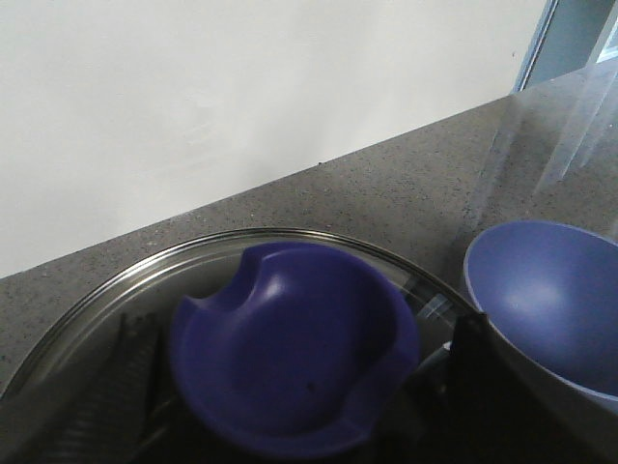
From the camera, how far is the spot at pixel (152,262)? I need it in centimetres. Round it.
19
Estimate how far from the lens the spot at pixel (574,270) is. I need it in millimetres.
370
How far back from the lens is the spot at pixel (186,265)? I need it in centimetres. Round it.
20
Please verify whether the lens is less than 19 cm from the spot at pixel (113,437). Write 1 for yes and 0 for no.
1
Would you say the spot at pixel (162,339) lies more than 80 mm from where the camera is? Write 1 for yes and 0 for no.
1
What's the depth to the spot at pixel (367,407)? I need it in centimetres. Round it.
10
